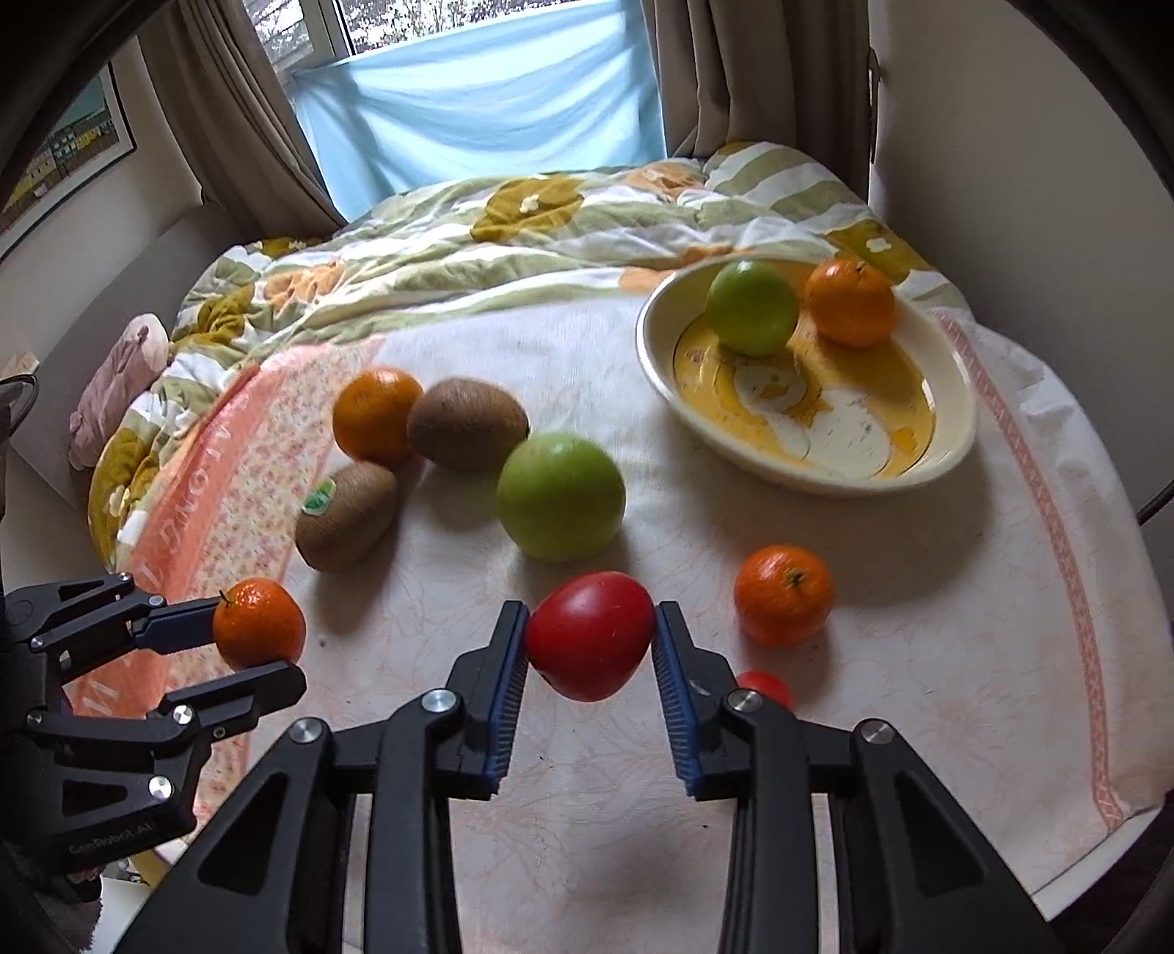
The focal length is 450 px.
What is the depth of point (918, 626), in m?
0.150
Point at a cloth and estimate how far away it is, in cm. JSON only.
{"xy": [275, 180], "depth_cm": 88.3}
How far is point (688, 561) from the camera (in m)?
0.187
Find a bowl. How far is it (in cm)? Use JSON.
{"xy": [674, 306], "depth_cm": 25.0}
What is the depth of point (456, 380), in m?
0.219
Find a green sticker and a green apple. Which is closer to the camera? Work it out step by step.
Green sticker: at (320, 498), depth ≈ 18.9 cm
Green apple: at (560, 492), depth ≈ 16.5 cm
Comparison: 16.5 < 18.9
Closer: green apple
